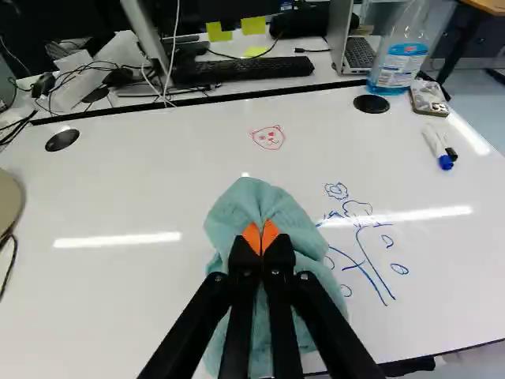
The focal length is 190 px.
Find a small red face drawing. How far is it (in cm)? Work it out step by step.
Position in the image: (268, 136)
Edges: (254, 142), (284, 135)
Size in pixels = sqrt((284 - 254)^2 + (142 - 135)^2) = 31 px
Actual size ≈ 7.4 cm
Depth = focal length * actual size / size in pixels = 190 * 7.4 / 31 = 45.4 cm
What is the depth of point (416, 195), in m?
0.332
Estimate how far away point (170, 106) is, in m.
0.567
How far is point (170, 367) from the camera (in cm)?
7.8
